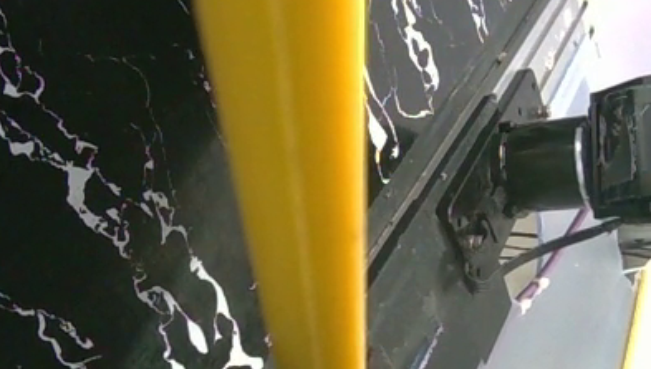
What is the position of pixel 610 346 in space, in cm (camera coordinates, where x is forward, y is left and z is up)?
(72.5, -29.9, -16.9)

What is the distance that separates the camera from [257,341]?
293mm

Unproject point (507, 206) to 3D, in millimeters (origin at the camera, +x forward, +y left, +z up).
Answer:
(493, -126, -15)

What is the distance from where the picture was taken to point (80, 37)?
0.24m

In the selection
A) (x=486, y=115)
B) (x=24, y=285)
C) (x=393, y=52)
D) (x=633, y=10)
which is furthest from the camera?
(x=633, y=10)

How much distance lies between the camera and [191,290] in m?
0.27

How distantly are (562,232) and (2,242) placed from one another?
1.610 ft

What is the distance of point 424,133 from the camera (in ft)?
1.41

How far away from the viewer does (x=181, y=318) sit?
260mm

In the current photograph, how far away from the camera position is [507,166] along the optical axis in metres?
0.49

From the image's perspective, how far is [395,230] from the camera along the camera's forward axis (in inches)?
15.48

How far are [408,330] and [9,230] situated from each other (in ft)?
0.78

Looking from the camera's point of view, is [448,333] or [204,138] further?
[448,333]

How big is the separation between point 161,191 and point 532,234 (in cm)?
36.4

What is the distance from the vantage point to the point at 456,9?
0.48m

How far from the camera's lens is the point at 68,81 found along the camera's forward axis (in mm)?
235

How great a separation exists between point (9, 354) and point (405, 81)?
0.27 m

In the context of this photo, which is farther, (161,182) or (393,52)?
(393,52)

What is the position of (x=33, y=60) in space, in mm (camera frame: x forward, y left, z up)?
(226, 88, 37)

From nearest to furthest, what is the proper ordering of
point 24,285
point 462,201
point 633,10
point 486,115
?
point 24,285 → point 462,201 → point 486,115 → point 633,10

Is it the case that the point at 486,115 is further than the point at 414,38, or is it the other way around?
the point at 486,115

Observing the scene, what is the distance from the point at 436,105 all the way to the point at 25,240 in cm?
28.9

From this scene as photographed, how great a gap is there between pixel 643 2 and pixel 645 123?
1.088ft
